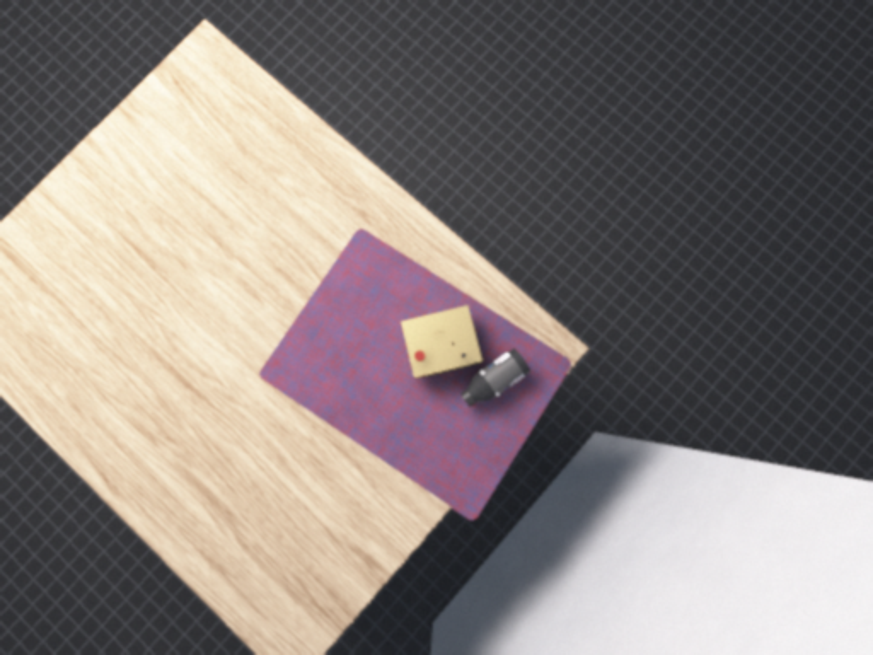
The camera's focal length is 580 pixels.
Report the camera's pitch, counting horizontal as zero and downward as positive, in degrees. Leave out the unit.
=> 82
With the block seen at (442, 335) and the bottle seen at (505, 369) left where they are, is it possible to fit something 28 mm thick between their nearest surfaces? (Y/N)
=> N
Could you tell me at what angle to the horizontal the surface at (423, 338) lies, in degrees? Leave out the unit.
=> 0
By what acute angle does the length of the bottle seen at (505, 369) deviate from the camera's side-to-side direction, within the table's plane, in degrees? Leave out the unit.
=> 35
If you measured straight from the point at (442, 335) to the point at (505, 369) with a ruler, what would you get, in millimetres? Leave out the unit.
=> 126
